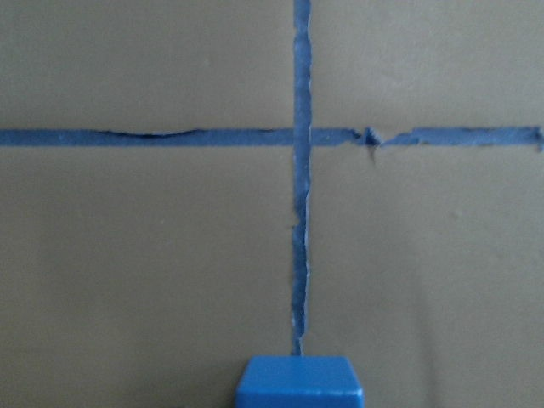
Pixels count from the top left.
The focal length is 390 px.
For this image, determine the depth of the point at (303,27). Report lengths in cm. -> 22.2 cm
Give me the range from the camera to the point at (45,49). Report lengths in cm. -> 22.7 cm
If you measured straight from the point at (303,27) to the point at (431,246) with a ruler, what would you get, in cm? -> 13.9 cm
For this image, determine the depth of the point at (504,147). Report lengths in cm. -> 20.9 cm
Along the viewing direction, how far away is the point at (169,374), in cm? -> 20.3 cm
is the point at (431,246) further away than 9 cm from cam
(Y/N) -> Y
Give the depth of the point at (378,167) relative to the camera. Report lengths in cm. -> 21.1 cm
